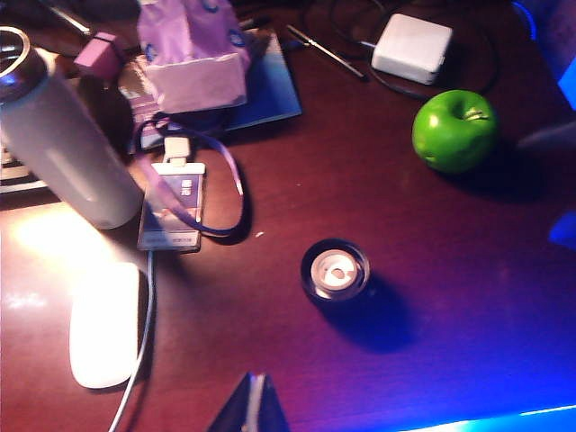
Where's the apple at (454, 130) relative to the claw, left or right?
A. right
B. left

A.

By how much should the gripper move forward to bring its tips level with the apple at (454, 130)?
A. 0.314 m
B. 0.174 m

A.

